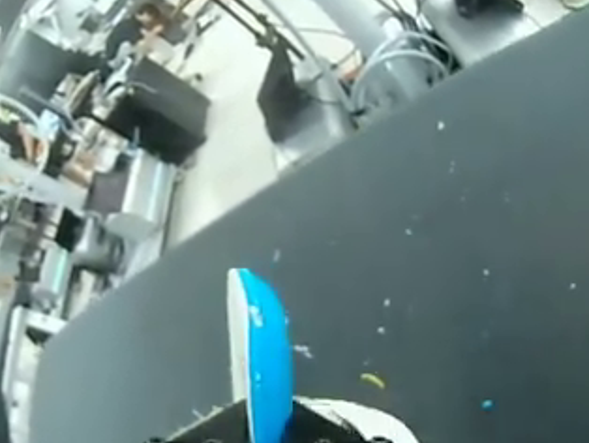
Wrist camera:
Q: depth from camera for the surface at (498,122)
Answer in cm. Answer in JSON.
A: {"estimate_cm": 18.1}
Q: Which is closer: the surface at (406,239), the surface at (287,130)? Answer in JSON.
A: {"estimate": "surface at (406,239)"}
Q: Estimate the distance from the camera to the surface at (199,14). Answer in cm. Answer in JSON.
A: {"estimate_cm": 361.9}
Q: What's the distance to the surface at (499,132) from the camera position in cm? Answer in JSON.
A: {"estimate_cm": 17.8}
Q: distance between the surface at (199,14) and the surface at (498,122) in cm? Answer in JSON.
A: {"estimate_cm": 416.3}
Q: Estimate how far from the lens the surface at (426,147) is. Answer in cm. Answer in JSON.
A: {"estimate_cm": 20.6}
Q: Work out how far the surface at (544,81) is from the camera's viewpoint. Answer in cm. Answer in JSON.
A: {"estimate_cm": 17.0}
